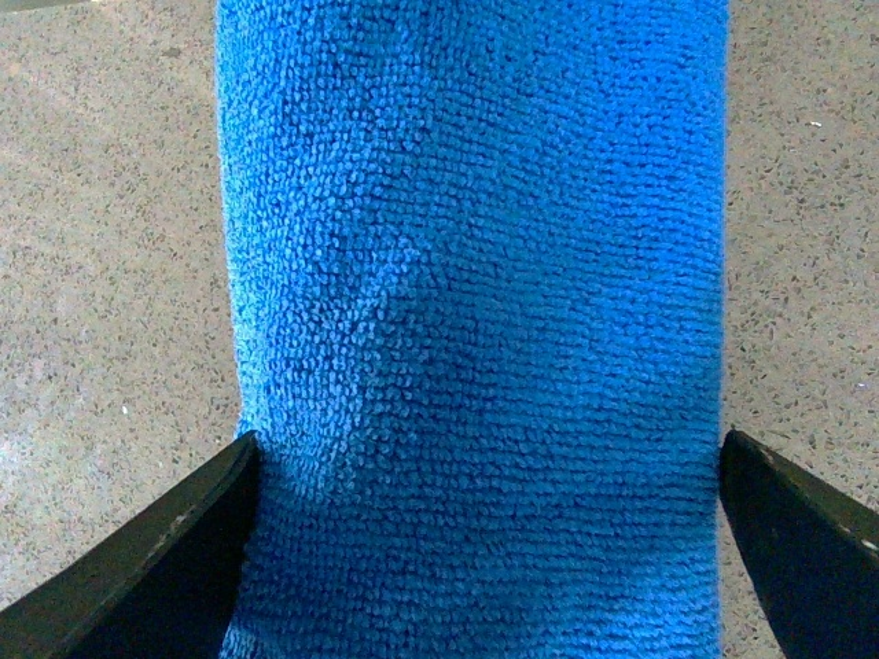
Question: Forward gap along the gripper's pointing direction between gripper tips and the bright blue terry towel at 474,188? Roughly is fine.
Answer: 8 mm

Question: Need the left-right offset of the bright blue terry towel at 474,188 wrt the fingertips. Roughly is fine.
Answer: 3 mm to the left

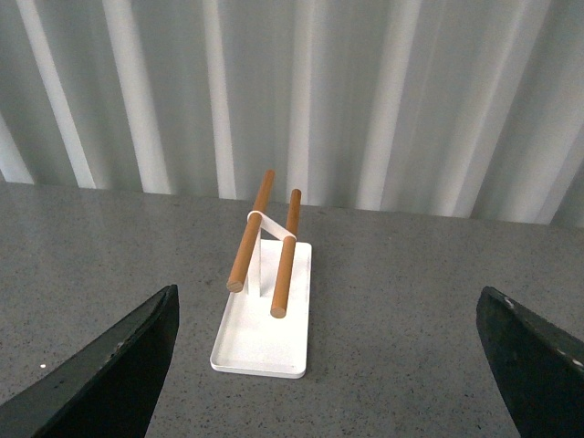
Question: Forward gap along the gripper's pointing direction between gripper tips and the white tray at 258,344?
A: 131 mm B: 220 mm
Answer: B: 220 mm

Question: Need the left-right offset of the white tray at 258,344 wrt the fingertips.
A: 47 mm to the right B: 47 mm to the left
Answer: B: 47 mm to the left

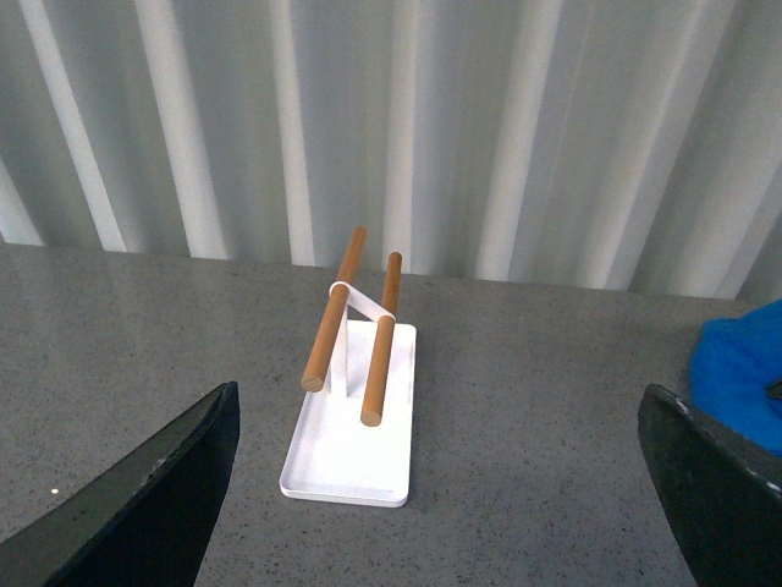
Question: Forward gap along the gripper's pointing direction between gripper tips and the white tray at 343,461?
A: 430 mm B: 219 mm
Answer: B: 219 mm

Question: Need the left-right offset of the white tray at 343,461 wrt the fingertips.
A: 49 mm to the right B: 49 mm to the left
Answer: B: 49 mm to the left

